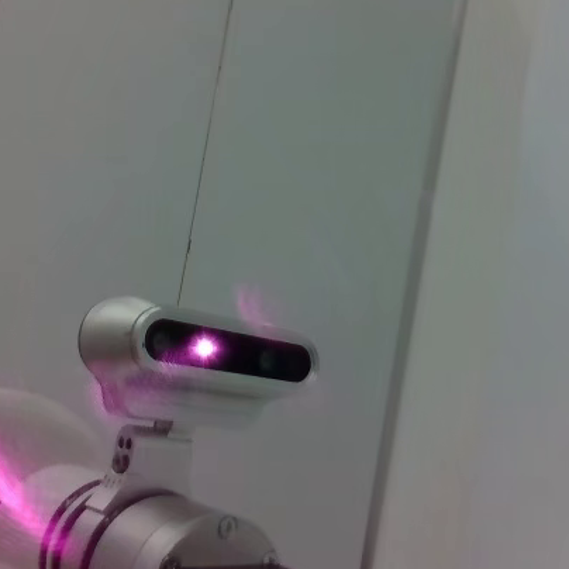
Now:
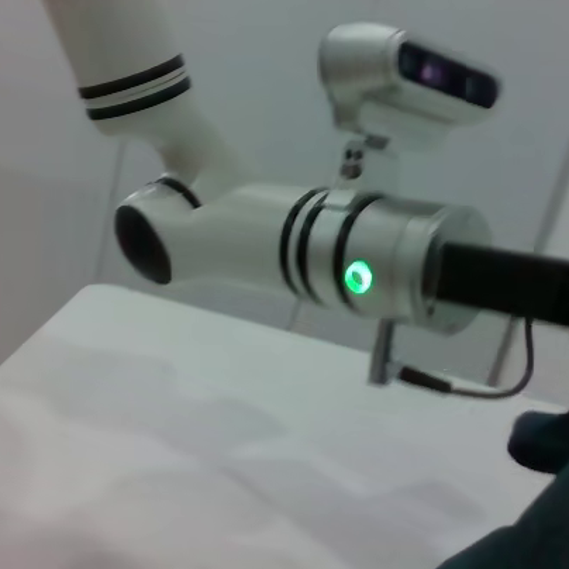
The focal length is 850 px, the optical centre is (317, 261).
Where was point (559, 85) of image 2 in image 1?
[368, 350]
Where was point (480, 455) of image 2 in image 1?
out of view
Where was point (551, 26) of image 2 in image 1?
[350, 294]
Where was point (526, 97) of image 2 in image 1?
[337, 365]
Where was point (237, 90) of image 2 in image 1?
[34, 389]
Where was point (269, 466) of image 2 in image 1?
out of view
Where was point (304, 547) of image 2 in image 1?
out of view
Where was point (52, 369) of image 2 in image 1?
out of view
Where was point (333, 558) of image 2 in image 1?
out of view
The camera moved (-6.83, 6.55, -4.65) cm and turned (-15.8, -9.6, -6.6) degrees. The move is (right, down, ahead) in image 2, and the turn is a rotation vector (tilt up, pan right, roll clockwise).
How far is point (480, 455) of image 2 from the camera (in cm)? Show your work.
Match in image 1: out of view, so can't triangulate
Depth by eye ≈ 62.6 cm
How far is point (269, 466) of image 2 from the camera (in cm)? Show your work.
Match in image 1: out of view, so can't triangulate
Depth by eye ≈ 52.1 cm
